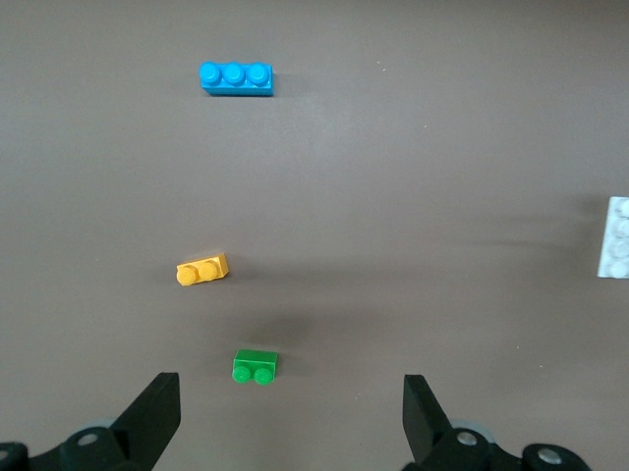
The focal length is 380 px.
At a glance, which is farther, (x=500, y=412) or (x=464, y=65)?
(x=500, y=412)

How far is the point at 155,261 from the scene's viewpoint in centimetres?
58.1

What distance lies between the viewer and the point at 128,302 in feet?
1.934

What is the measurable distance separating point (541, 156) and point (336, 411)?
1.686 ft

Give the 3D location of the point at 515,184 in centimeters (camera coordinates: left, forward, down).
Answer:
(-30.1, 57.6, -8.3)

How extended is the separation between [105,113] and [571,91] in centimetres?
68.2

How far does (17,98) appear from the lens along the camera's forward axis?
1.775 feet

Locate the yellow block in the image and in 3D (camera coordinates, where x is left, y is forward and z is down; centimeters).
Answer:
(201,269), at (16.2, 53.4, 4.2)

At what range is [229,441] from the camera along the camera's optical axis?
2.064 feet

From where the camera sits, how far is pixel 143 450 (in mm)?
119

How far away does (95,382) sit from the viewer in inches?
23.94

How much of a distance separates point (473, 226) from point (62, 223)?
2.046 feet

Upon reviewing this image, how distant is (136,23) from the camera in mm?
530

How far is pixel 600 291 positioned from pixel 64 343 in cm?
85.6

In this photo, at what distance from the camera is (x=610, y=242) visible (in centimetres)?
57.1

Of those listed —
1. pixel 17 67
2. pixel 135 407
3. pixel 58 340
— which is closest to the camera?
pixel 135 407

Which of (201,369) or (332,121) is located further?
(201,369)

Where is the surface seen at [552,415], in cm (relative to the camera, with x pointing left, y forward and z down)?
(-39.6, 63.4, 29.6)
